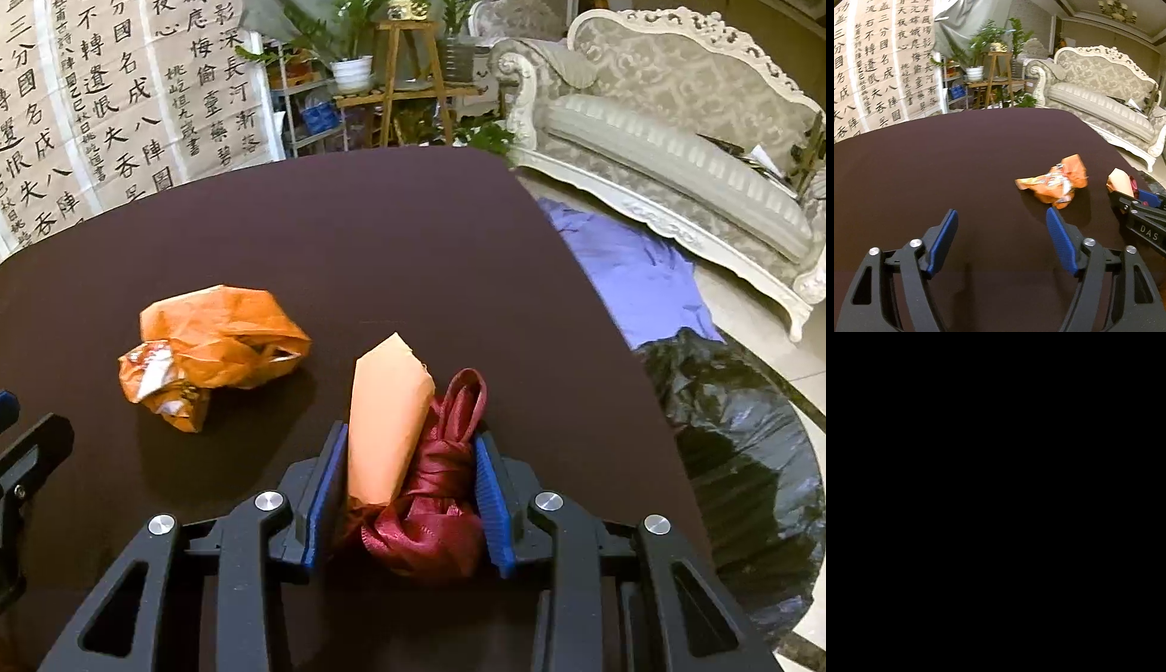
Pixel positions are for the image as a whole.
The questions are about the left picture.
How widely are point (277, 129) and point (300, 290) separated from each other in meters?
1.177

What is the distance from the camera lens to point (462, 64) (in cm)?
112.1

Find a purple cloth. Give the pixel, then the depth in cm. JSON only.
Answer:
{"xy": [636, 271], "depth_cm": 115.4}

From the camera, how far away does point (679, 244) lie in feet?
4.127

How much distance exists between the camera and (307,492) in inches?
3.15

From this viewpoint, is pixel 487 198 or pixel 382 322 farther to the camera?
pixel 487 198

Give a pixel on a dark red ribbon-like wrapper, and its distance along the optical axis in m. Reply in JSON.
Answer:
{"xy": [440, 493], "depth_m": 0.097}

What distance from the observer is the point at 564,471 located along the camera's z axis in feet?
0.406

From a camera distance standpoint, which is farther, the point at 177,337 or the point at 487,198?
the point at 487,198

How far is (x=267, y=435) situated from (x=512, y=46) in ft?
5.739

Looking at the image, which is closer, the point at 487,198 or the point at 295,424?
the point at 295,424

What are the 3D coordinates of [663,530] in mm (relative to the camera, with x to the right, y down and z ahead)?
(57, 43, 60)

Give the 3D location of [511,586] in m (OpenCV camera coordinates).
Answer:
(0.032, 0.082, 0.097)

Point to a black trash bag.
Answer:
(739, 432)

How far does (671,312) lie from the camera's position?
1.014m

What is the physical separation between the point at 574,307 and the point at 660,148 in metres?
1.380

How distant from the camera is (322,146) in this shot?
146.3 centimetres

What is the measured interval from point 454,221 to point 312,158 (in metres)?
0.187

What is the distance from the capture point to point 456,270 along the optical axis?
202 millimetres

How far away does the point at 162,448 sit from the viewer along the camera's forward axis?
0.423 feet
